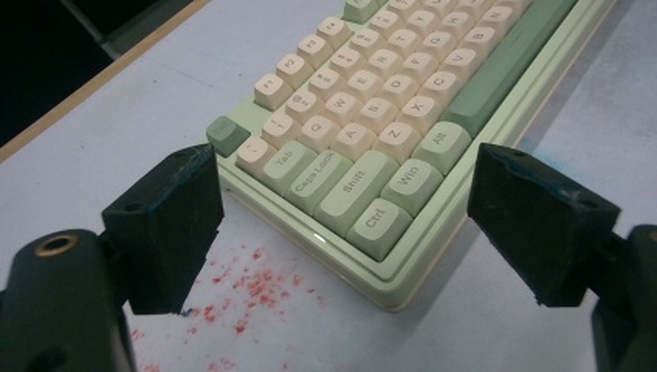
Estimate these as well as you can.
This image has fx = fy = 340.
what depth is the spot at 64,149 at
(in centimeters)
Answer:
The spot at 64,149 sits about 30.5cm away.
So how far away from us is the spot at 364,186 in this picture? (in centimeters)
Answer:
14.2cm or so.
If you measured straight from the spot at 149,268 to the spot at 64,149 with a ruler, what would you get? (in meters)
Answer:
Approximately 0.313m.
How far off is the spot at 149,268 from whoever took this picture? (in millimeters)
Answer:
72mm.
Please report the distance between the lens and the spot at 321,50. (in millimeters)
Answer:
About 201mm from the camera.
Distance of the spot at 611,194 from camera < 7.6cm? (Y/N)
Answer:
N
